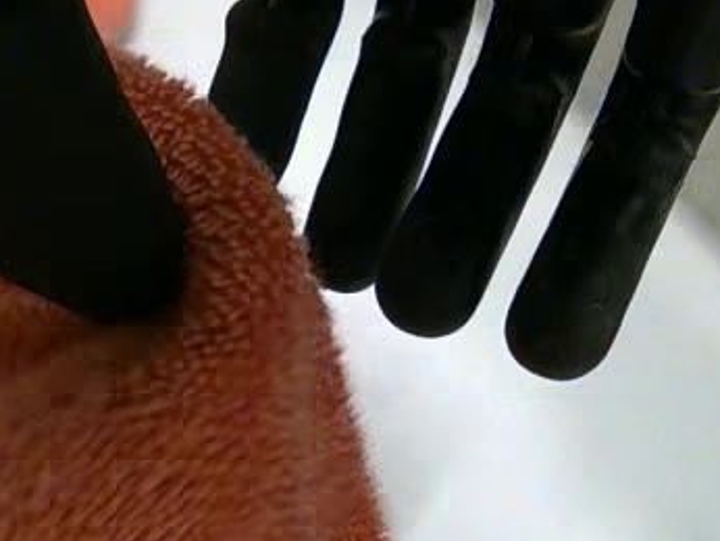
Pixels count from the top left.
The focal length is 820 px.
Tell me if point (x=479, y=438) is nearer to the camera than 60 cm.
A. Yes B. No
A
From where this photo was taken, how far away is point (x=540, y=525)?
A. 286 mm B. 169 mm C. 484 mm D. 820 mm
A
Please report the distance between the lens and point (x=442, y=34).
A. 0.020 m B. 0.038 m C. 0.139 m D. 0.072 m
C
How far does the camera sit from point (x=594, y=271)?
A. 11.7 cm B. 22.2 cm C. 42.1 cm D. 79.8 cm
A
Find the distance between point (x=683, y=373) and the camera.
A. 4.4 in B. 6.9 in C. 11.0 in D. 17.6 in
D
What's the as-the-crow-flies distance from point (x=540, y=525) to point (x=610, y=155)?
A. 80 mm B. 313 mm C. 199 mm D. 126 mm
C
